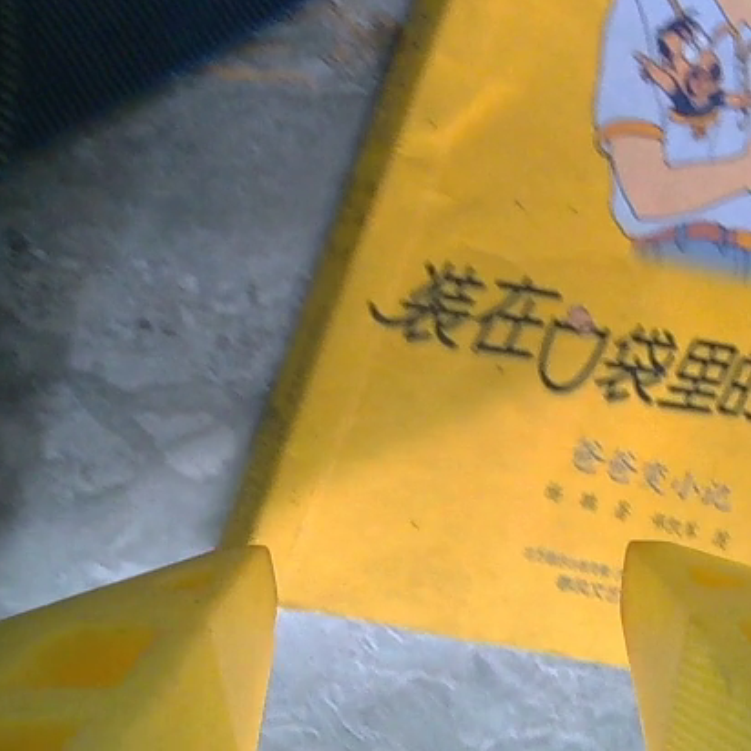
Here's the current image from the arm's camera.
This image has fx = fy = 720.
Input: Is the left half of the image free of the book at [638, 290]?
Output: yes
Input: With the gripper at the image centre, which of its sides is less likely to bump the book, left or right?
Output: left
